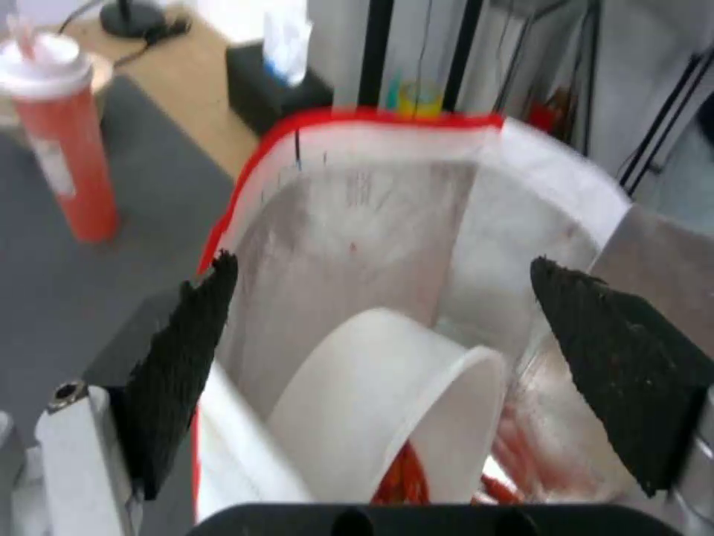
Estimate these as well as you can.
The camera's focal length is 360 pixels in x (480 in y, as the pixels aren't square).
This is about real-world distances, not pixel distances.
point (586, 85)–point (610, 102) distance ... 40 cm.
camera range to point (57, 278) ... 48 cm.
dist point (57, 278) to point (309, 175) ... 45 cm.
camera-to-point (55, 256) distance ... 50 cm.
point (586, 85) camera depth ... 210 cm.
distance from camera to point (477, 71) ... 153 cm.
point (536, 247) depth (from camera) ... 26 cm.
